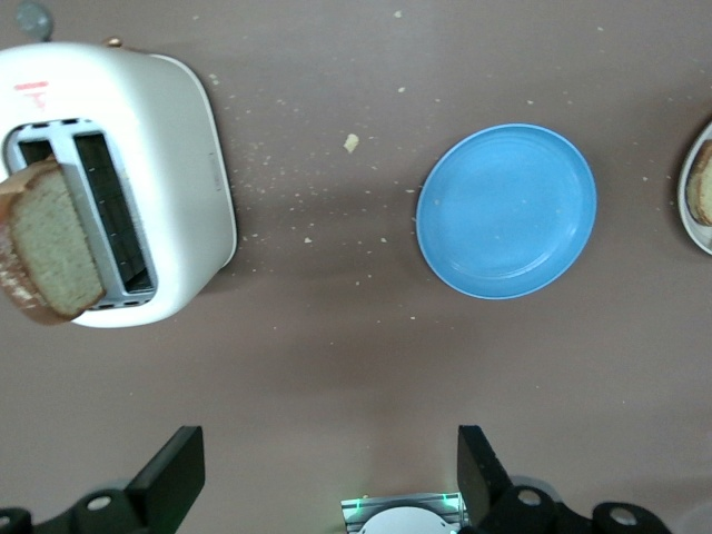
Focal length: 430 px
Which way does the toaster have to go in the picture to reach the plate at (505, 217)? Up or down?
down
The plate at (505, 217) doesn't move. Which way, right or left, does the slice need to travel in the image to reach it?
right
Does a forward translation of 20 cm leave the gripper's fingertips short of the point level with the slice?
no
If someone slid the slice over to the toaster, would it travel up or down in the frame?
up
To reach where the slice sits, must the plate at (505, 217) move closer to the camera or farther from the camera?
closer
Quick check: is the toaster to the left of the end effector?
yes
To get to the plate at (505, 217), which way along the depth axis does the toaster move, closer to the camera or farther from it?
farther
